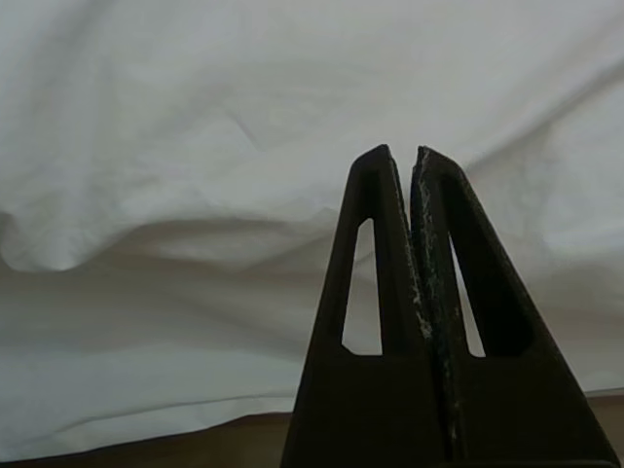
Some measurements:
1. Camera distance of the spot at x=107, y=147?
26 centimeters
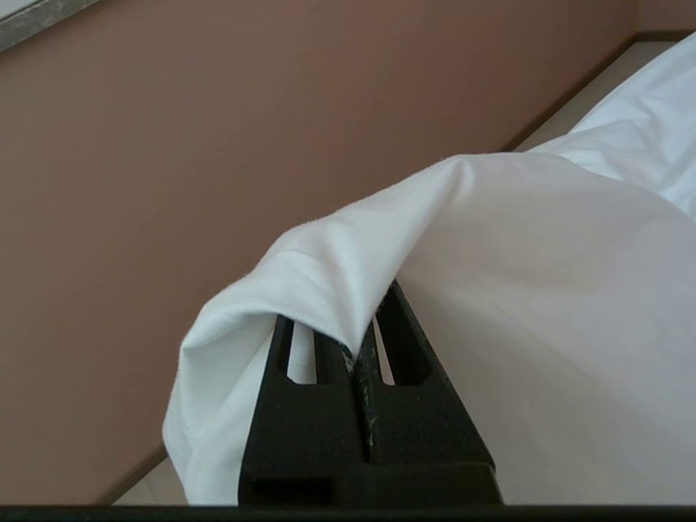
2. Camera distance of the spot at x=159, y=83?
96 centimeters
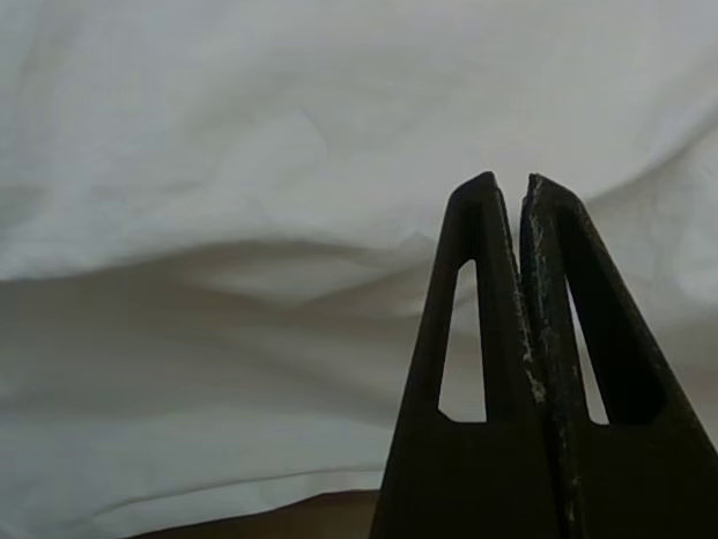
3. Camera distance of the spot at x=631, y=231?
26 centimeters
